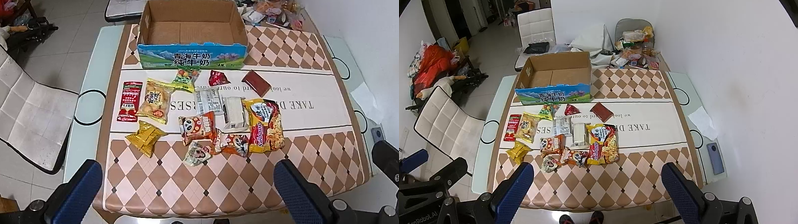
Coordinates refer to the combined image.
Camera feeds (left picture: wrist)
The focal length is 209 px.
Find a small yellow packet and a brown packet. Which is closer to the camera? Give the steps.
Small yellow packet: pixel (146, 137), depth ≈ 49.9 cm
Brown packet: pixel (257, 82), depth ≈ 60.5 cm
Depths: 49.9 < 60.5
Answer: small yellow packet
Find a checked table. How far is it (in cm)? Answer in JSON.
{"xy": [305, 168], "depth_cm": 47.4}
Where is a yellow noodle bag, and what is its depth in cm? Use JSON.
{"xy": [265, 125], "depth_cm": 53.2}
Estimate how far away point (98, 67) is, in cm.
63.4
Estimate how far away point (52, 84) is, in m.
1.42
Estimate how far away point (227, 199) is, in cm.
44.5
